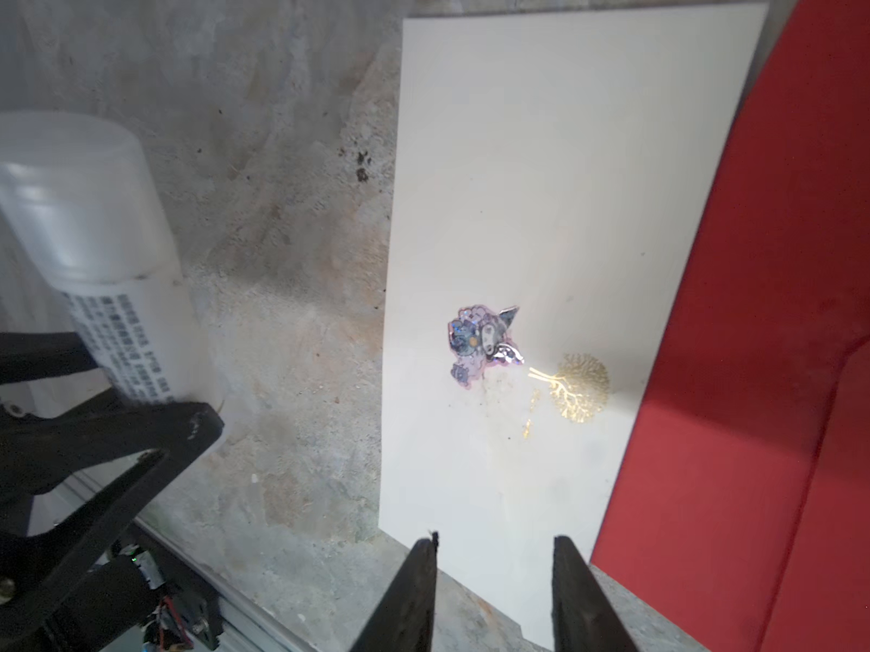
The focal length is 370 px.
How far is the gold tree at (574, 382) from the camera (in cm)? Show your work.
Actual size: about 2.2 cm
Edges: (553, 400), (600, 362)
Apparent size = sqrt((600 - 553)^2 + (400 - 362)^2) = 60 px
Depth = focal length * actual size / apparent size = 370 * 2.2 / 60 = 13.6 cm
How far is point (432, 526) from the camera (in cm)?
18.5
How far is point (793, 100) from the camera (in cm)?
9.2
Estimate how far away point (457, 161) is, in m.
0.135
